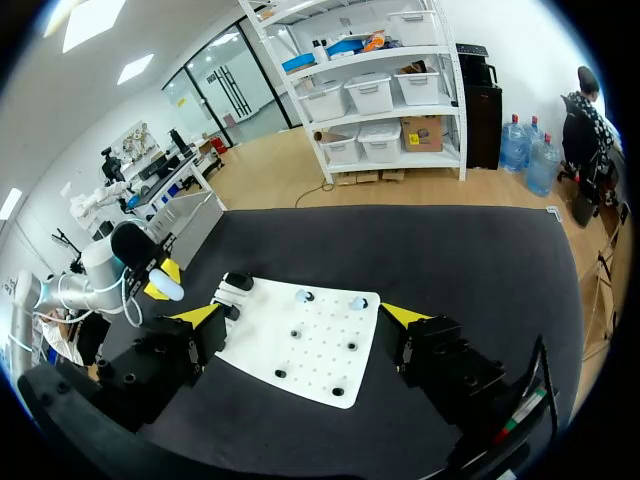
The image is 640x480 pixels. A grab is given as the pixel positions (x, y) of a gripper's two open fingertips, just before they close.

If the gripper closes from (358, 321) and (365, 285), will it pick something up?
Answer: Yes

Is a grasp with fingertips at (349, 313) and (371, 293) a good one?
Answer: No

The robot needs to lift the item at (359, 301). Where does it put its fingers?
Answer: [[358, 314], [361, 292]]

